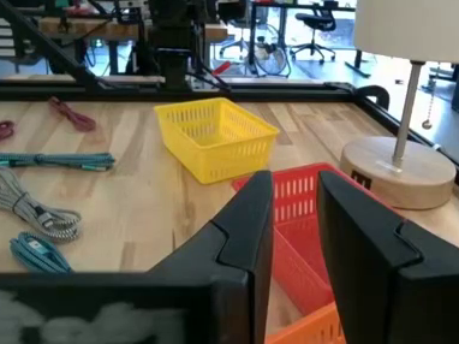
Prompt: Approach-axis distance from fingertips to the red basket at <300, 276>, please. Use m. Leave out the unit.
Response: 0.13

